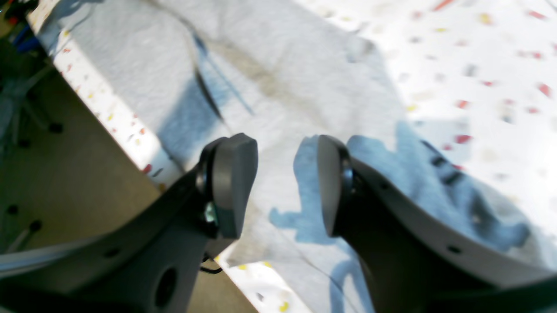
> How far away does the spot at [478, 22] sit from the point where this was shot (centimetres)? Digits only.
18.3
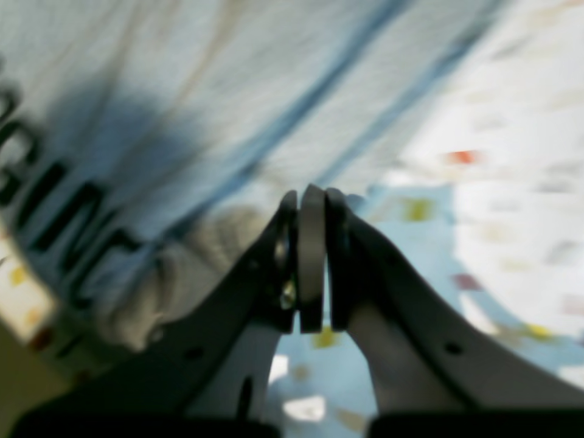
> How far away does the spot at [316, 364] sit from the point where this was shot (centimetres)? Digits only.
15.0
